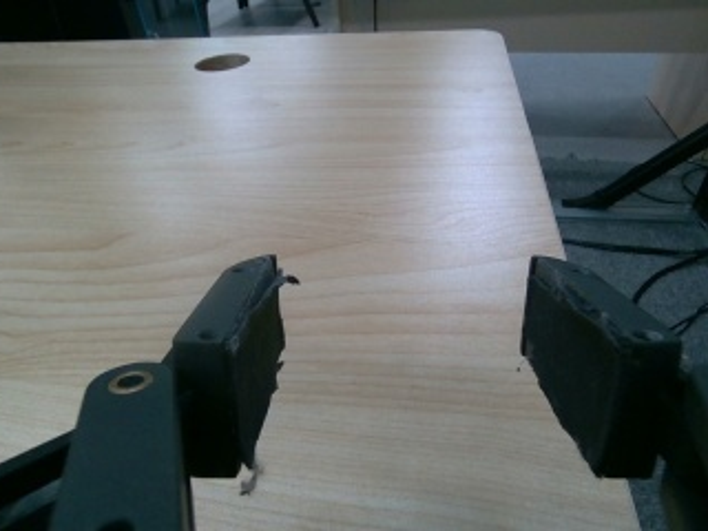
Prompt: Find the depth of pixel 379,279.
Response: Looks like 19.4 centimeters.

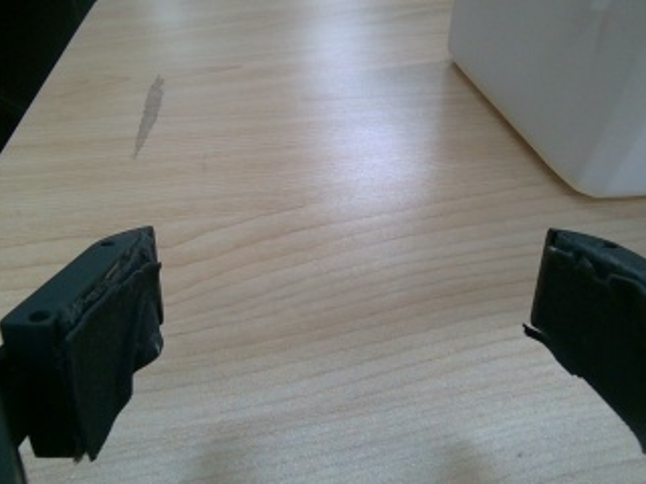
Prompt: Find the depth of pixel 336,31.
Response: Looks like 32.7 centimeters.

